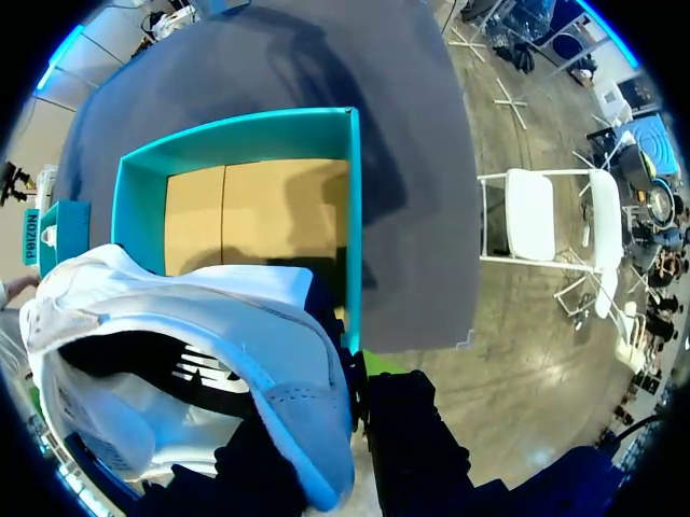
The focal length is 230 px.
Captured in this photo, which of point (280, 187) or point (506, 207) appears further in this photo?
point (506, 207)

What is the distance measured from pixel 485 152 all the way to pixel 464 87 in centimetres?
53.1

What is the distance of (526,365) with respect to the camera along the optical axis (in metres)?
1.246

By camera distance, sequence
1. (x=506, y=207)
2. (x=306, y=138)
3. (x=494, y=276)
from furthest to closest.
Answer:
(x=494, y=276) > (x=506, y=207) > (x=306, y=138)

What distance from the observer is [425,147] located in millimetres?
343

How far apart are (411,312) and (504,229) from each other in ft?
3.910

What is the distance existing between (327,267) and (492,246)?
3.944 ft

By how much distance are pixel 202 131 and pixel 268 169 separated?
0.144 meters

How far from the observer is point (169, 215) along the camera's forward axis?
0.343 meters

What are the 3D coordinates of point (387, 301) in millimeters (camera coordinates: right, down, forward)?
(73, 62, 368)

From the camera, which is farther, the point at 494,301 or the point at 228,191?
the point at 494,301

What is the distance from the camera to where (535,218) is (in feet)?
2.271

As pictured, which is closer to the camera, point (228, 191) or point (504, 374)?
point (228, 191)

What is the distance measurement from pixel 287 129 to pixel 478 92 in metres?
1.699

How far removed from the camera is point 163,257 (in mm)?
347

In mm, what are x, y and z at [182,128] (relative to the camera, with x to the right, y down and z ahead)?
(-341, -288, 331)

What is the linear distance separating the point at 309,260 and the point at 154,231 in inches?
12.14

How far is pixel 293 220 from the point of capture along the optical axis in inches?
13.68

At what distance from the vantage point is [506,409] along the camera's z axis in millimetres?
1280

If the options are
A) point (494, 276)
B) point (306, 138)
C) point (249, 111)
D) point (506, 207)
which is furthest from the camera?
point (494, 276)

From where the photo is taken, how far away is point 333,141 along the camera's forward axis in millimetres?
275

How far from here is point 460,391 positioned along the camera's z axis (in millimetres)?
1241

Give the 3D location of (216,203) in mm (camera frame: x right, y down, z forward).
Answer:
(-222, -106, 344)
